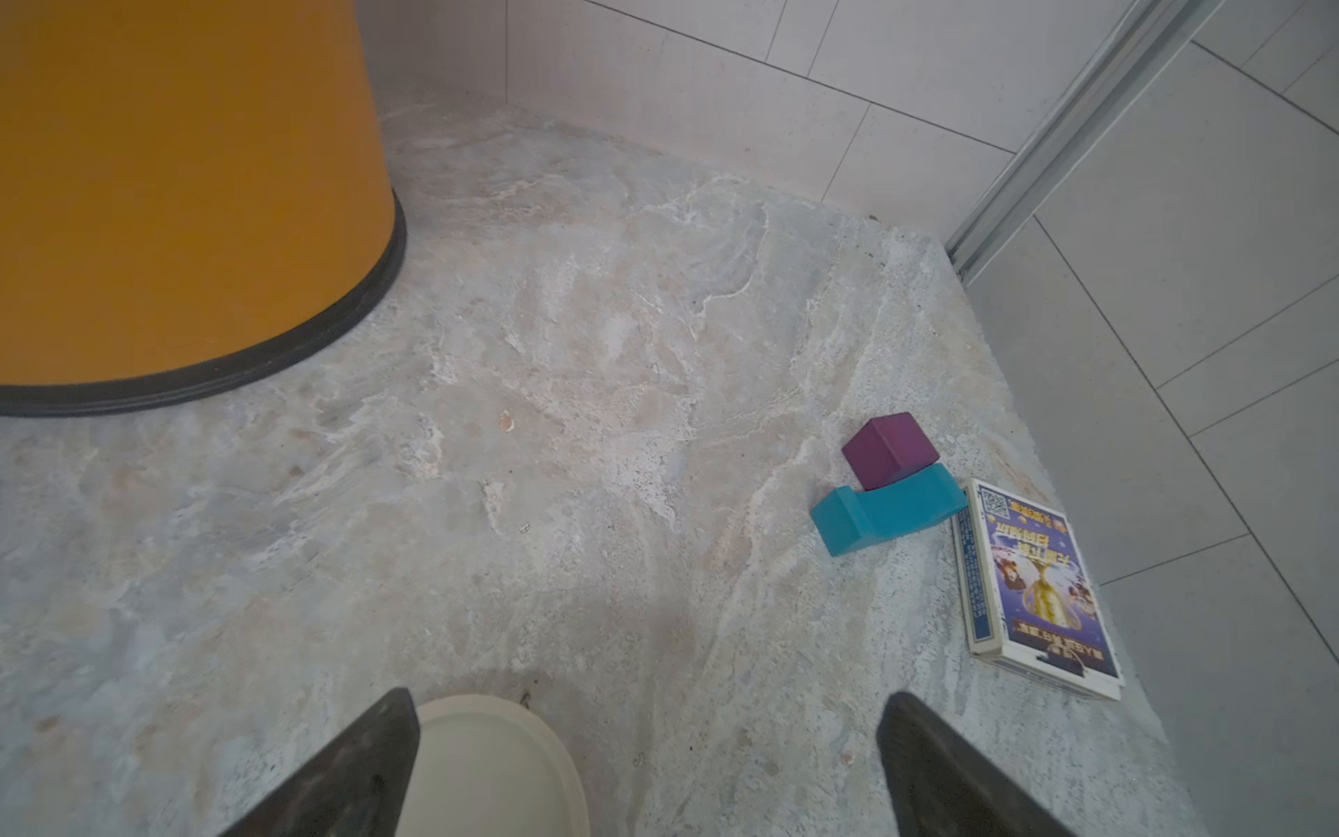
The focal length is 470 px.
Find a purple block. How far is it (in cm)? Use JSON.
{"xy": [889, 449], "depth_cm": 25.3}
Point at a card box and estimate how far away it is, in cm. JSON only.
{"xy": [1035, 587], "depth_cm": 24.0}
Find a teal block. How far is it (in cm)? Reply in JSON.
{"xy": [888, 510], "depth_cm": 24.6}
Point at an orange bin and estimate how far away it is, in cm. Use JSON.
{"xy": [181, 181], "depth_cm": 16.6}
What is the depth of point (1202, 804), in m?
0.220
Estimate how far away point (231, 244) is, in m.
0.190
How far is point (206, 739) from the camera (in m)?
0.148
